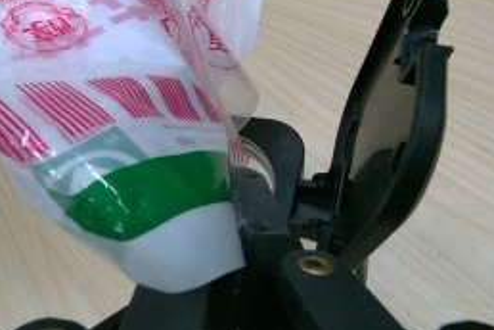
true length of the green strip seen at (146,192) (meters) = 0.030
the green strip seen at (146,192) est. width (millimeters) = 10
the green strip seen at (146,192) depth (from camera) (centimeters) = 6.8
